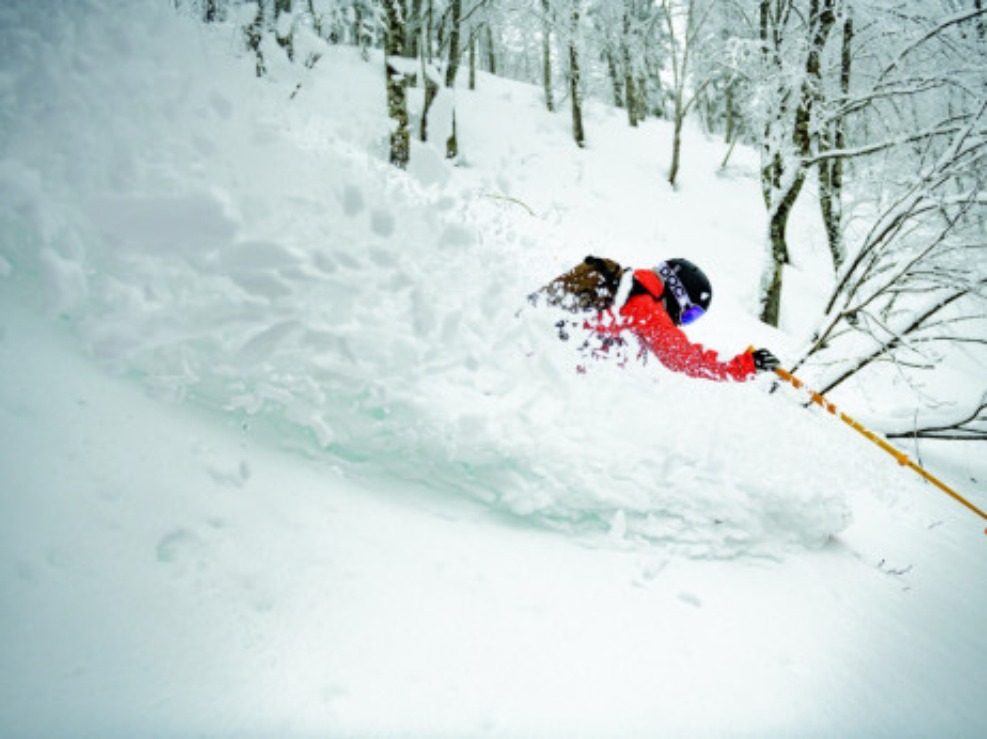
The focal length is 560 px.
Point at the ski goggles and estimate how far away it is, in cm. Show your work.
Pixel: (680, 295)
Edge pixels: (661, 263), (695, 321)
Span in pixels = sqrt((695 - 661)^2 + (321 - 263)^2) = 67 px
Real span ≈ 27.4 cm
Distance from the camera = focal length * real span / span in pixels = 560 * 27.4 / 67 = 229.0 cm
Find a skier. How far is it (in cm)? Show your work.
Pixel: (652, 312)
Edge pixels: (565, 274), (776, 368)
Span in pixels = sqrt((776 - 565)^2 + (368 - 274)^2) = 231 px
Real span ≈ 88.0 cm
Distance from the camera = focal length * real span / span in pixels = 560 * 88.0 / 231 = 213.3 cm
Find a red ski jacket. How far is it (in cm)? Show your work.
Pixel: (667, 336)
Edge pixels: (607, 310), (748, 379)
Span in pixels = sqrt((748 - 607)^2 + (379 - 310)^2) = 157 px
Real span ≈ 59.6 cm
Distance from the camera = focal length * real span / span in pixels = 560 * 59.6 / 157 = 212.6 cm
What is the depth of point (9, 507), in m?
0.903
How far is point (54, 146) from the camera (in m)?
1.169
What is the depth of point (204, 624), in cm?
88.7
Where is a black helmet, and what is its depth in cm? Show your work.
Pixel: (684, 289)
Edge pixels: (671, 259), (695, 319)
Span in pixels = sqrt((695 - 671)^2 + (319 - 259)^2) = 65 px
Real span ≈ 25.8 cm
Distance from the camera = focal length * real span / span in pixels = 560 * 25.8 / 65 = 222.3 cm
